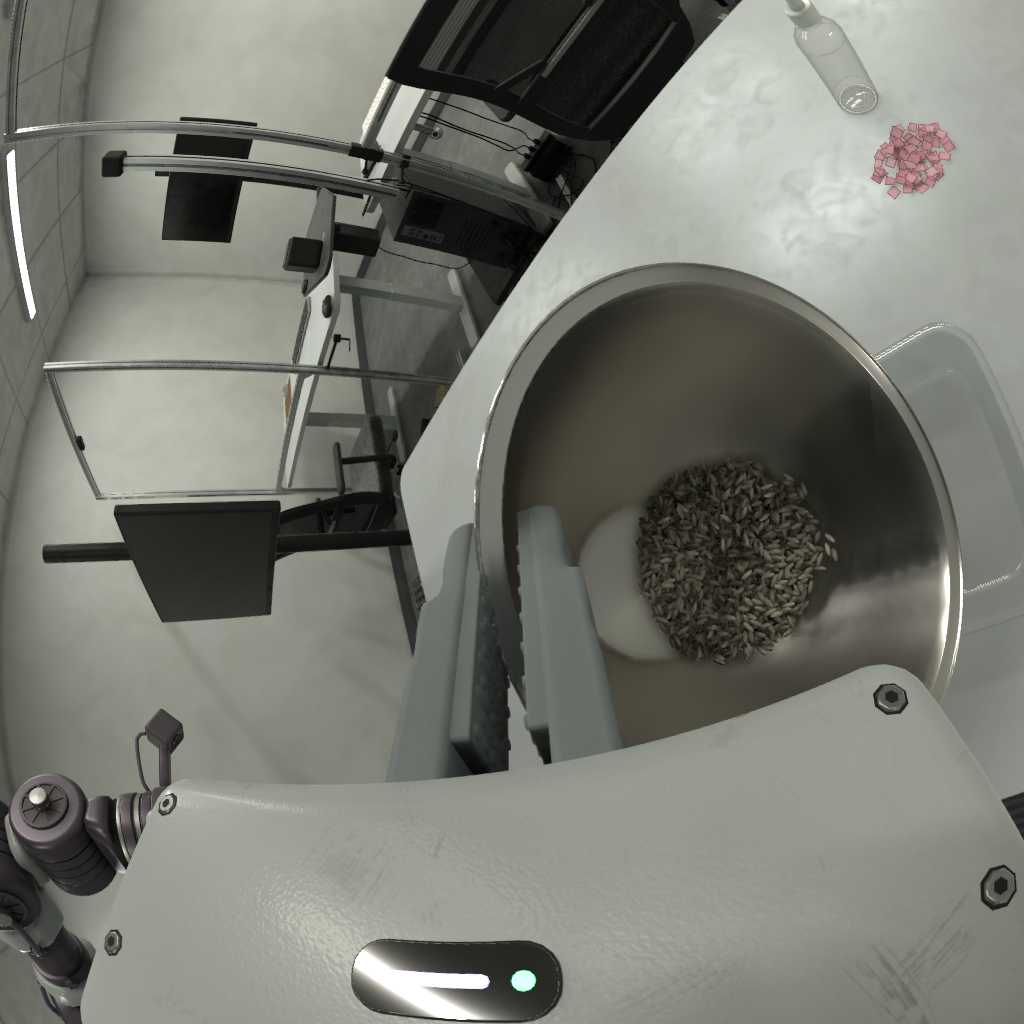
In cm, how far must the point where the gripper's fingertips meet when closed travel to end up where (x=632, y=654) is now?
12.3

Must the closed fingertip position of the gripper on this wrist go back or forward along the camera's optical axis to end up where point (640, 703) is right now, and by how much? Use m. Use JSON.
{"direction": "forward", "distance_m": 0.047}

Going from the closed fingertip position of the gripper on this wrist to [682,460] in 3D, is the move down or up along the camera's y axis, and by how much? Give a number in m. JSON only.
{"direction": "up", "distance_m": 0.029}

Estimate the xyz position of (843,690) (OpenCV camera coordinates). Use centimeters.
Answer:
(3.6, 1.9, 3.9)

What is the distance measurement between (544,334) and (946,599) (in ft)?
0.618

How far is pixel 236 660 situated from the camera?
7.144ft

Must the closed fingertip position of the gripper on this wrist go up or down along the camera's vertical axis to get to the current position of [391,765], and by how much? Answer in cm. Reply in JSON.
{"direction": "down", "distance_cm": 3.6}

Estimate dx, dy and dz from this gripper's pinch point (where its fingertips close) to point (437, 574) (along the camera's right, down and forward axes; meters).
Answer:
(-0.130, 0.107, 0.655)

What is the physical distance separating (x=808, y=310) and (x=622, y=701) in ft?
0.612

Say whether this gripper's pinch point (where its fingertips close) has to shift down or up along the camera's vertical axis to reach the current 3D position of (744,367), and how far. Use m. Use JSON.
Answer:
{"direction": "up", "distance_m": 0.069}

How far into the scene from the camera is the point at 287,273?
349.4 cm

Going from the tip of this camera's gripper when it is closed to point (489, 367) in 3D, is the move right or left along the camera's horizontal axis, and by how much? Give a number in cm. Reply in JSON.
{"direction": "left", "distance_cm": 3.2}

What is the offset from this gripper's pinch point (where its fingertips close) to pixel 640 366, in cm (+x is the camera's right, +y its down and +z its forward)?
(5.6, -6.5, 4.3)

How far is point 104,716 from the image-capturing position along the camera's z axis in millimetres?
1613

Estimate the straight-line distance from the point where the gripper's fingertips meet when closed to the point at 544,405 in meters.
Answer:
0.042

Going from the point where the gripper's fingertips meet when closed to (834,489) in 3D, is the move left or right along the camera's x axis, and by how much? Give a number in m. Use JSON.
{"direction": "right", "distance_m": 0.161}

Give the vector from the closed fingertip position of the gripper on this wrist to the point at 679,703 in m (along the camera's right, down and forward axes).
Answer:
(0.079, 0.088, 0.050)

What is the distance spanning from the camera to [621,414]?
0.690 ft

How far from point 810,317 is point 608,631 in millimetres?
176

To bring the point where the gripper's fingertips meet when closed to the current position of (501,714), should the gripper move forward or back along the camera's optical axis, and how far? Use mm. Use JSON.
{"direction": "back", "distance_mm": 62}
